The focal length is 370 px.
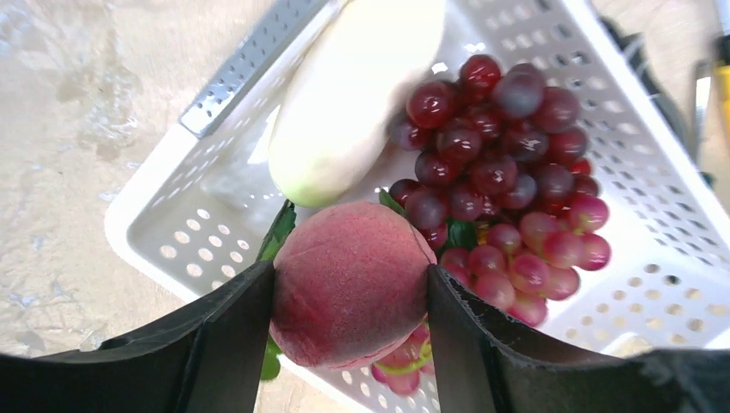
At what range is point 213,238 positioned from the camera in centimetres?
21.1

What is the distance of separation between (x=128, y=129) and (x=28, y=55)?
6.1cm

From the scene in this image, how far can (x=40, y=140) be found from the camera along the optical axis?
0.22m

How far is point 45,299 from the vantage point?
25.6cm

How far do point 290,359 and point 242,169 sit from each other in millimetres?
138

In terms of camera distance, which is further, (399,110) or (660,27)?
(660,27)

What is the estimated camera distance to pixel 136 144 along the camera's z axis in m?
0.23

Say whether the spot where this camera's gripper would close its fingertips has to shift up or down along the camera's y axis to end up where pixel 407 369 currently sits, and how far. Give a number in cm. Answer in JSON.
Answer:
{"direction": "down", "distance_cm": 6.1}

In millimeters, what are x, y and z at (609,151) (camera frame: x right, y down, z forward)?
(138, -32, 211)

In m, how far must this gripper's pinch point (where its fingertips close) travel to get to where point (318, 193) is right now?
0.06

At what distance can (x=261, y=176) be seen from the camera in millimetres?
238

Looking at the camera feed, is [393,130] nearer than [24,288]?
Yes

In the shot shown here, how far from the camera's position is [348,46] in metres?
0.17

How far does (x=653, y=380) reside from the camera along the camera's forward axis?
0.119ft

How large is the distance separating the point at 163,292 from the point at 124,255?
0.12 m

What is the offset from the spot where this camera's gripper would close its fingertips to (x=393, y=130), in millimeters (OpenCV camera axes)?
(19, -63, 36)

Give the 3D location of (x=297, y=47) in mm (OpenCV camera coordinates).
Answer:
(-34, -74, 171)

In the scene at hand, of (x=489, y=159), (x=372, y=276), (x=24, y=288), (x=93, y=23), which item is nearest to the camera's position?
(x=372, y=276)

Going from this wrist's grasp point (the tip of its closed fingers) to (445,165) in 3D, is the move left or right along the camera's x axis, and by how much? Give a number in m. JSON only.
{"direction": "right", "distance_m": 0.042}

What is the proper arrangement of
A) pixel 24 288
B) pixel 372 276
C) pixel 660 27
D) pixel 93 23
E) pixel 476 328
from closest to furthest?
pixel 476 328, pixel 372 276, pixel 93 23, pixel 660 27, pixel 24 288

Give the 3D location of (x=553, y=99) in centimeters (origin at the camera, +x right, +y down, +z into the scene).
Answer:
(8.0, -4.8, 16.2)

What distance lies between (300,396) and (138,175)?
9.15 inches

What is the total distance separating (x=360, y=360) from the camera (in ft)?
0.44

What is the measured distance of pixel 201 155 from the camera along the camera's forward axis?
0.18 metres

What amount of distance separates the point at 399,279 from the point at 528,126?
3.59 inches

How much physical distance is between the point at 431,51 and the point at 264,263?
12.6 centimetres

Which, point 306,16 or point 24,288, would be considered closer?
point 306,16
